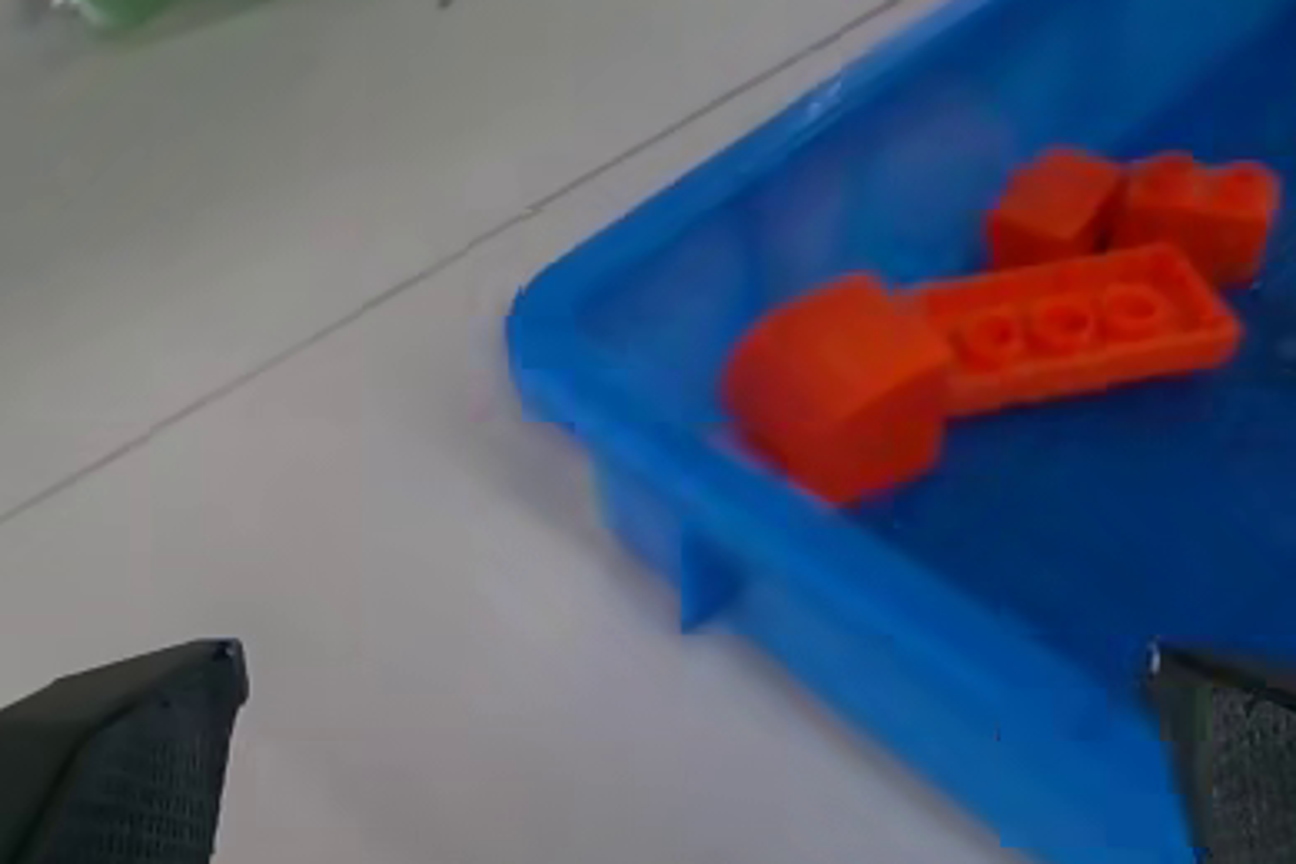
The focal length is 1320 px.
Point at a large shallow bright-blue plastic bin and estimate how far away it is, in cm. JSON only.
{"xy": [978, 616], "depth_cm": 18.1}
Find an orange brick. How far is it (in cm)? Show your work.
Pixel: (1184, 201)
Edges: (1126, 196), (1267, 231)
Apparent size = sqrt((1267 - 1126)^2 + (231 - 196)^2) = 145 px
True size: about 2.9 cm
Depth = focal length * true size / apparent size = 1320 * 2.9 / 145 = 26.4 cm
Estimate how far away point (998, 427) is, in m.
0.260
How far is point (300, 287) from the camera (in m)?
0.317
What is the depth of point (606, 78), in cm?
35.5
